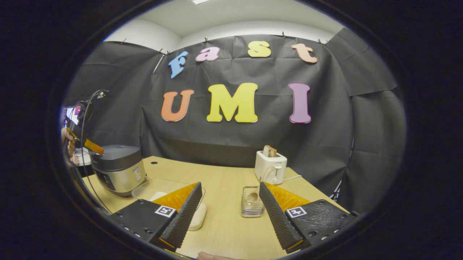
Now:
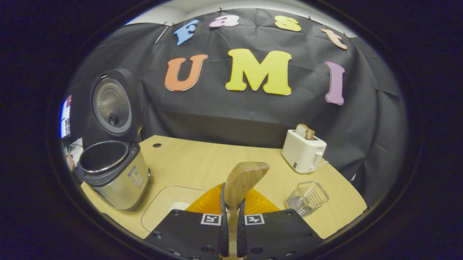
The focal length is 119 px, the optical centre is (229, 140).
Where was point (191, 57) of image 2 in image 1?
[181, 92]
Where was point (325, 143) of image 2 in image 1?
[285, 158]
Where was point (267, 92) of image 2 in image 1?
[238, 121]
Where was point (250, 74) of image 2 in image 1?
[224, 107]
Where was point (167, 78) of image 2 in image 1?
[163, 110]
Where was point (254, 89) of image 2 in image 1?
[227, 119]
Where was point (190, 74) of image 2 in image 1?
[180, 107]
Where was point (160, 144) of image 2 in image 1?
[156, 162]
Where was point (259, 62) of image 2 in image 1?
[231, 95]
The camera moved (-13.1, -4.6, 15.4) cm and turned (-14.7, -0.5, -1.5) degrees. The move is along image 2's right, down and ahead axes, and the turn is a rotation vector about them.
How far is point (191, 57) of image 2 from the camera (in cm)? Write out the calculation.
In image 1: (181, 92)
Lens distortion: too large to triangulate
Depth ≈ 58.9 cm
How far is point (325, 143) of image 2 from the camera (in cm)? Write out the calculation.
In image 1: (285, 158)
Lens distortion: too large to triangulate
Depth ≈ 37.9 cm
